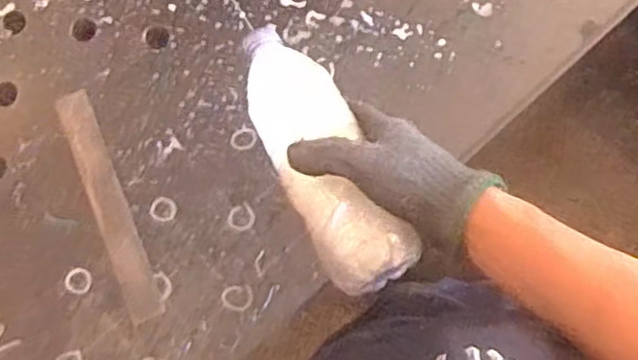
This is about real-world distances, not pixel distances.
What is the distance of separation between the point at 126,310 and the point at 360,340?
219 mm

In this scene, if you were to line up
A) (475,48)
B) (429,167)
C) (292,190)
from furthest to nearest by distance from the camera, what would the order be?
1. (475,48)
2. (292,190)
3. (429,167)

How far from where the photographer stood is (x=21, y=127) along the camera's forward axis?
70.9 centimetres

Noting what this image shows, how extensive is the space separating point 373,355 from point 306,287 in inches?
3.65

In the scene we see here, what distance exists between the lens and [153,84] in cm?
69.9

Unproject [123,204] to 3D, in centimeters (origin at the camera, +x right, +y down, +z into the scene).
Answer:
(-18.3, 2.1, 68.6)

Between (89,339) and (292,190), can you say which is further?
(89,339)

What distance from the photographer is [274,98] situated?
562 millimetres

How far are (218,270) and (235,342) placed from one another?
0.218ft

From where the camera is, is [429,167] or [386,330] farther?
[386,330]

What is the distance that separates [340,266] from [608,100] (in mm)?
1092

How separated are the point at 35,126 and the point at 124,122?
88 mm

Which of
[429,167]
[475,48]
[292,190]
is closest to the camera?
[429,167]

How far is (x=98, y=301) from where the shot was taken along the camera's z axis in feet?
2.238

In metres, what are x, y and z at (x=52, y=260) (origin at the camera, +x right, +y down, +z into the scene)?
(-0.247, 0.072, 0.689)

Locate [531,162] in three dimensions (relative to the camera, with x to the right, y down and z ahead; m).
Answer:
(0.450, -0.037, 1.420)

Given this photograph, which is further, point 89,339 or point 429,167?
point 89,339

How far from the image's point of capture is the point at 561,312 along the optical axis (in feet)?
1.403

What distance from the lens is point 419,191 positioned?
46.4 cm

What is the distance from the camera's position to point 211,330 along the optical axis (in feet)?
2.183

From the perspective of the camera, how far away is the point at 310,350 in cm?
67.2

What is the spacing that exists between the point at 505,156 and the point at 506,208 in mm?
996

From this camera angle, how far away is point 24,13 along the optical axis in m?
0.725
